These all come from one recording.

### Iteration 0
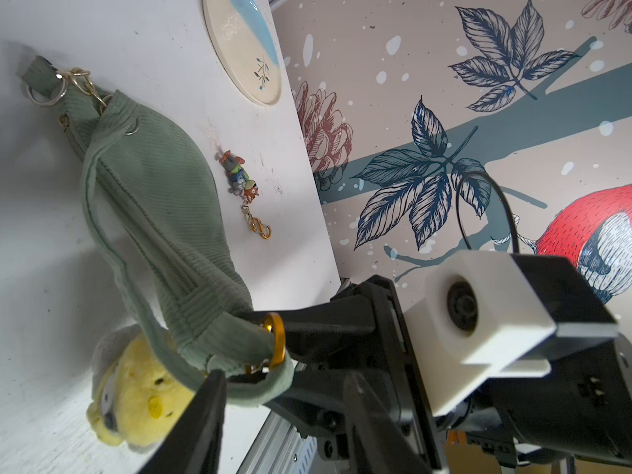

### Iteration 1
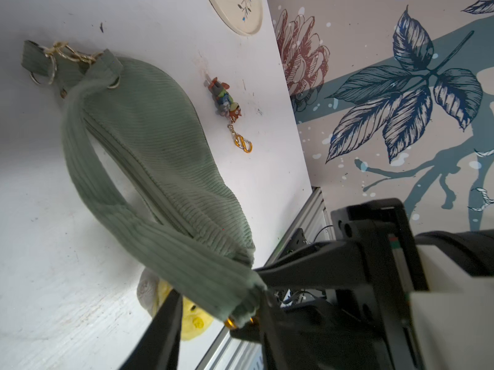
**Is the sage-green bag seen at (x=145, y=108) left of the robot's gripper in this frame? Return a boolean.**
true

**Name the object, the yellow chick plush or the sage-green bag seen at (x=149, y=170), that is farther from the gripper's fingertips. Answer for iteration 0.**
the sage-green bag

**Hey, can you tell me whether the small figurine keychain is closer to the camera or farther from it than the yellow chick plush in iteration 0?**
farther

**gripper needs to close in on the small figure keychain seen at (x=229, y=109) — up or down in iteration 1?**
up

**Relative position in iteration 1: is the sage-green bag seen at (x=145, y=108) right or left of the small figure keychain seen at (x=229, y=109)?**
left

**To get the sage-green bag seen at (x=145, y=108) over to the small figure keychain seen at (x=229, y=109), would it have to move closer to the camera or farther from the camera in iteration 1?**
farther

